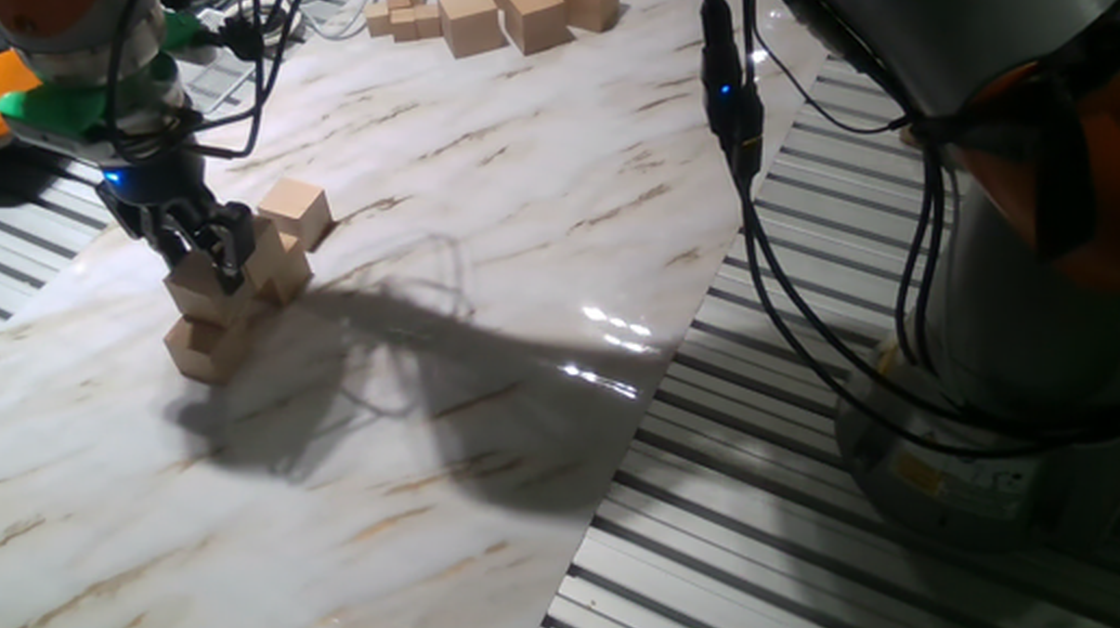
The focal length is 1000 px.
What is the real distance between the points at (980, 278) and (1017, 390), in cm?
7.8
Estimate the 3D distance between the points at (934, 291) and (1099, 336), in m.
0.104
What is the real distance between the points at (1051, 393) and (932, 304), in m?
0.094
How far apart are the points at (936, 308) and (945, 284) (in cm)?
1.8
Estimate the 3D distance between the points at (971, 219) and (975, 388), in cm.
11.5
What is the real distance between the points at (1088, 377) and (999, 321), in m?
0.064
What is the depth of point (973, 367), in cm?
67.0
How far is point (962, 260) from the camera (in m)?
0.680
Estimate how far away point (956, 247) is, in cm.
68.5
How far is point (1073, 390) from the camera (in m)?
0.648
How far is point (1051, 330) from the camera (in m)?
0.649
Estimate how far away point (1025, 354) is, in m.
0.652
